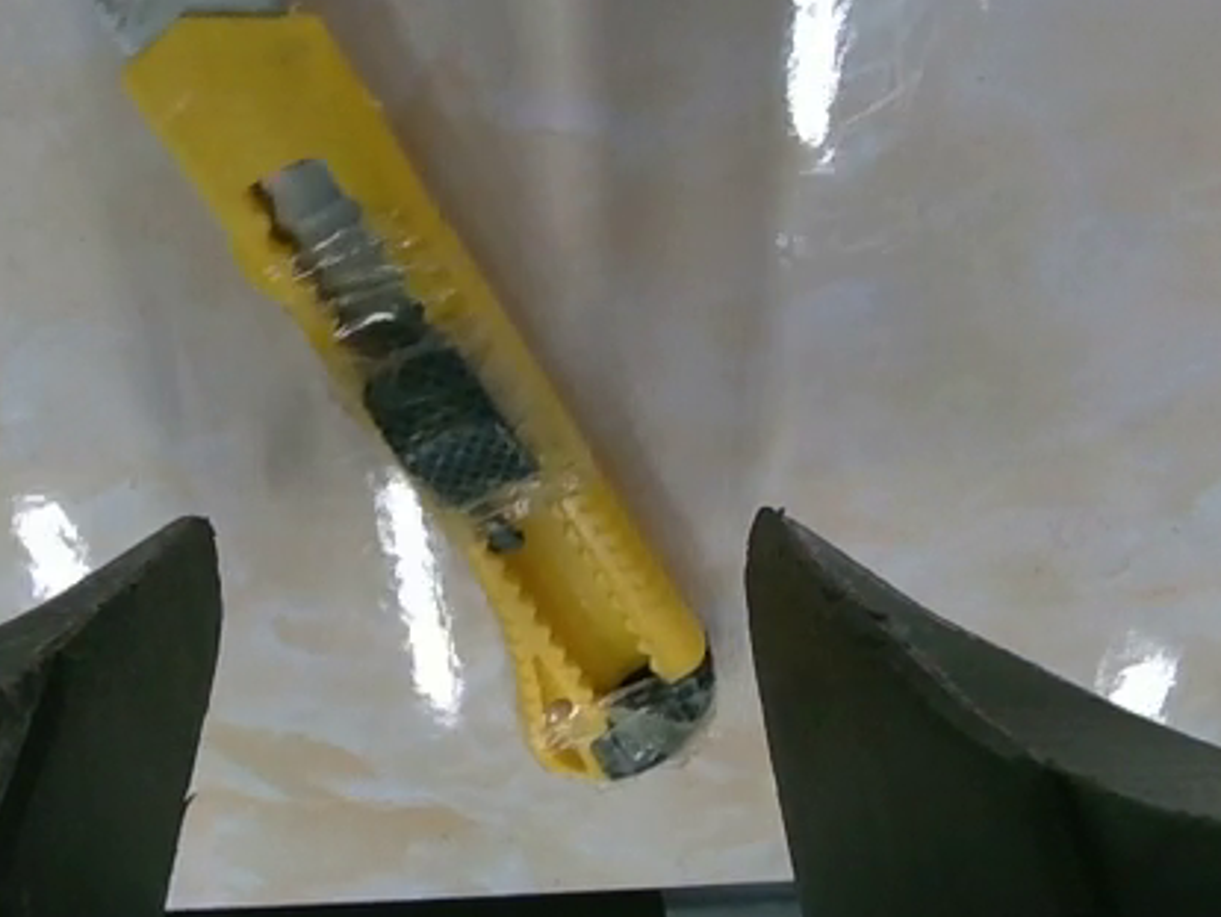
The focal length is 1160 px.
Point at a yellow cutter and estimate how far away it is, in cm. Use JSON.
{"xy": [243, 84], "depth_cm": 12.2}
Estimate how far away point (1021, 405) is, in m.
0.16
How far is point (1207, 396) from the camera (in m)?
0.16
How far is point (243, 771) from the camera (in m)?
0.20
